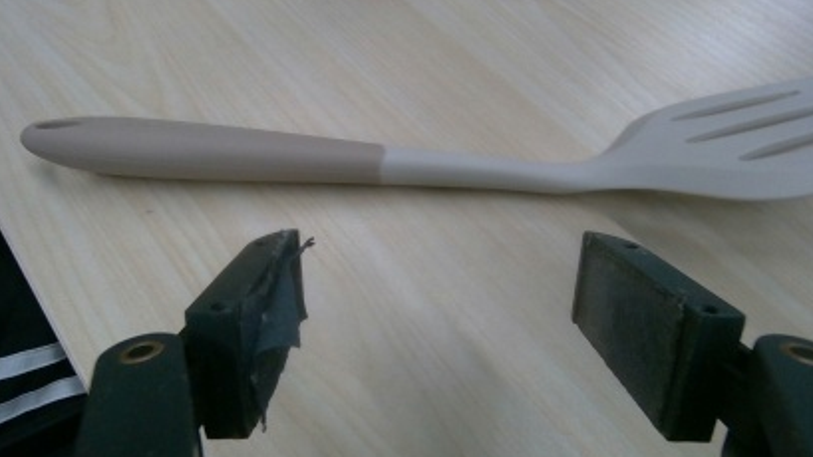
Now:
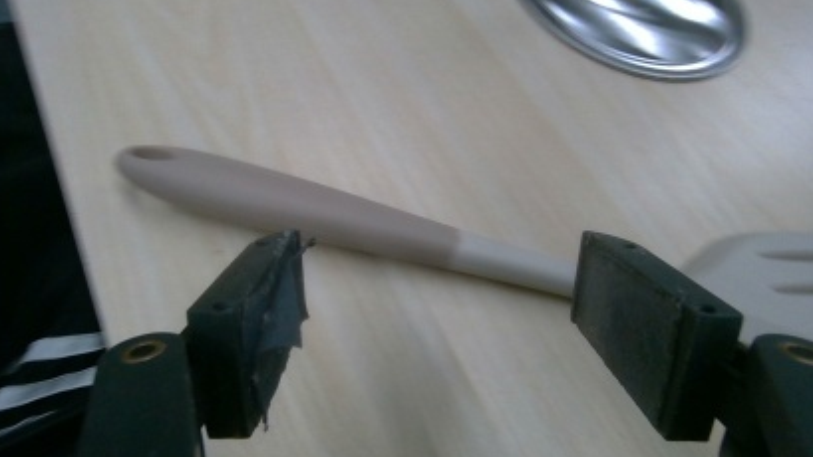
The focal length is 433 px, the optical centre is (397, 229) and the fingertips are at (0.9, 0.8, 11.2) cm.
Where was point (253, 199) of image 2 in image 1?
[172, 150]
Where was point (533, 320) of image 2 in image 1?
[474, 217]
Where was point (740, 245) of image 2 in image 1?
[654, 117]
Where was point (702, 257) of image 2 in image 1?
[623, 134]
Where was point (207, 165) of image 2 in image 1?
[119, 126]
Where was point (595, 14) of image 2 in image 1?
out of view
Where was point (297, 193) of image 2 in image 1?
[215, 137]
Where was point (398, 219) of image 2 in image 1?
[321, 146]
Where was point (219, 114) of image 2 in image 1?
[128, 87]
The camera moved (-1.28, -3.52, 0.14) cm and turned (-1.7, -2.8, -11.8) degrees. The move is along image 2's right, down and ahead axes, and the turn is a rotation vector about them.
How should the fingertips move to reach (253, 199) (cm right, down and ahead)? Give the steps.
Same point in image 1: (172, 150)
Lens distortion: small
Corrected for the turn = (172, 150) rotated by (1.7, 2.8, 11.8) degrees = (218, 97)
Disparity in y = 97 − 199 = -102 px
Pixels from centre = 97 − 229 = -132 px
Depth = (focal length × move down − pixels from centre × move ahead) ÷ disparity = (433 × (-3.52) − (-132) × 0.14) ÷ (-102) = (-1524.16 − (-18.48)) ÷ (-102) = -1505.68 ÷ (-102) = 14.8 cm
Right of the camera = (x − centre x) × depth ÷ focal length = (253 − 397) × 14.8 ÷ 433 = -4.9 cm
Down from the camera = (y − centre y) × depth ÷ focal length = (199 − 229) × 14.8 ÷ 433 = -1.0 cm
From the fingertips = (right, down, depth) − fingertips = (-4.9, -1.0, 14.8) − (0.9, 0.8, 11.2) = (-5.8, -1.8, 3.6) cm
Between the fingers? no
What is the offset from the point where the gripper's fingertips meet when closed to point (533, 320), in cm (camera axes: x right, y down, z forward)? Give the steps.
Same point in image 1: (474, 217)
Lens distortion: small
Corrected for the turn = (474, 217) rotated by (1.7, 2.8, 11.8) degrees = (498, 222)
Disparity in y = 222 − 320 = -98 px
Pixels from centre = 222 − 229 = -7 px
Depth = (focal length × move down − pixels from centre × move ahead) ÷ disparity = (433 × (-3.52) − (-7) × 0.14) ÷ (-98) = (-1524.16 − (-0.98)) ÷ (-98) = -1523.18 ÷ (-98) = 15.5 cm
Right of the camera = (x − centre x) × depth ÷ focal length = (533 − 397) × 15.5 ÷ 433 = 4.9 cm
Down from the camera = (y − centre y) × depth ÷ focal length = (320 − 229) × 15.5 ÷ 433 = 3.3 cm
From the fingertips = (right, down, depth) − fingertips = (4.9, 3.3, 15.5) − (0.9, 0.8, 11.2) = (4.0, 2.5, 4.3) cm
Between the fingers? no
